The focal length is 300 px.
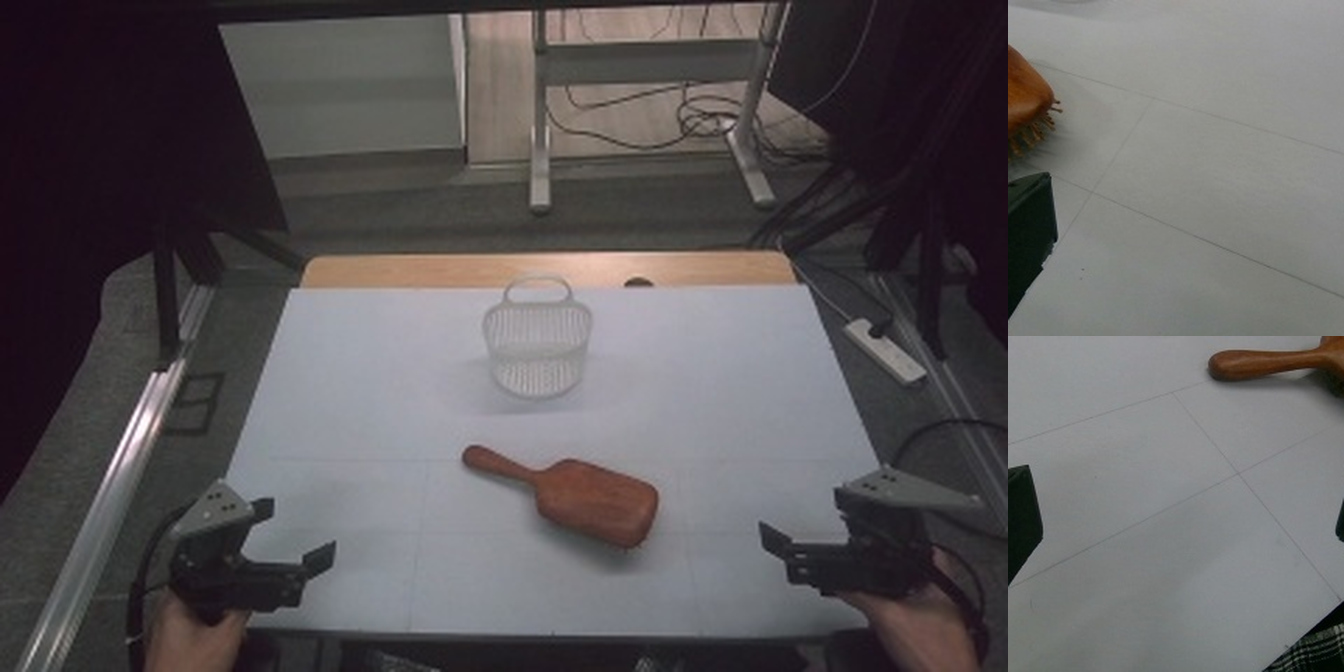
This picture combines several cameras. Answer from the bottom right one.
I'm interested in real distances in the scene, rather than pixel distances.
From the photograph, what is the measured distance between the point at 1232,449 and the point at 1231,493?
0.131ft

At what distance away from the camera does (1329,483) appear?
0.780 ft

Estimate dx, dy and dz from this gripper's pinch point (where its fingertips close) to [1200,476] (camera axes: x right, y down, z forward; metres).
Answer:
(0.016, -0.015, 0.111)

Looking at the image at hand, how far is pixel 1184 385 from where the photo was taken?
264 millimetres

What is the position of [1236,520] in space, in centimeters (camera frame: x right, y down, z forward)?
(4.1, 1.1, 20.7)

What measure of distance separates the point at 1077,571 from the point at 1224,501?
10.6cm

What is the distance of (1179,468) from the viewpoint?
0.717 ft

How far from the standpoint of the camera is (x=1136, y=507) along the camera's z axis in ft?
0.645

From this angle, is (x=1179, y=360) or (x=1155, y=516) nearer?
(x=1155, y=516)

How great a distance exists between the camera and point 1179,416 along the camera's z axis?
0.244 m

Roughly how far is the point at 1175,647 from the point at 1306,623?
0.080 meters

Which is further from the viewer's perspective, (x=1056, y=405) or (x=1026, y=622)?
(x=1056, y=405)

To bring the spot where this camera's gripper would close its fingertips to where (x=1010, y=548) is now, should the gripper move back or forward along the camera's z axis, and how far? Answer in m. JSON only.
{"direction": "back", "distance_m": 0.035}

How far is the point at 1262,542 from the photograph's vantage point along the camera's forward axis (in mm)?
202

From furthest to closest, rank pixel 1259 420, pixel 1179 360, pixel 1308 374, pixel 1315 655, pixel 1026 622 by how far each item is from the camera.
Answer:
pixel 1308 374
pixel 1179 360
pixel 1259 420
pixel 1315 655
pixel 1026 622

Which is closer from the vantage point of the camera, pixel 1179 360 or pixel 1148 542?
pixel 1148 542

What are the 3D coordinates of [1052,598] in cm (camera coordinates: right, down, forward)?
(-6.6, 5.1, 16.0)

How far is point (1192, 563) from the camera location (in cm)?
18.5

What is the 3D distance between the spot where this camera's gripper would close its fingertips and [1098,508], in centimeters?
9.8

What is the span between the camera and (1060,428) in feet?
0.710

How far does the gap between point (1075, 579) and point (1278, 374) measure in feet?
0.856

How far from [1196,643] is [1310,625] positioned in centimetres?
7.1

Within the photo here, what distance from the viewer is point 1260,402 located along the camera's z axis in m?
0.270

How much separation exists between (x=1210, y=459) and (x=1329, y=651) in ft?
0.470

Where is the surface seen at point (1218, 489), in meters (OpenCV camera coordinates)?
(0.030, -0.010, 0.216)

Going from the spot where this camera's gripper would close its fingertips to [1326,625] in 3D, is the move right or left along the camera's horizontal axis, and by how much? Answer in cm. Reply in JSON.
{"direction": "right", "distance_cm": 8.9}

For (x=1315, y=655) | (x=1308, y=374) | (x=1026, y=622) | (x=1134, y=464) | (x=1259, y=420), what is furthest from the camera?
(x=1308, y=374)
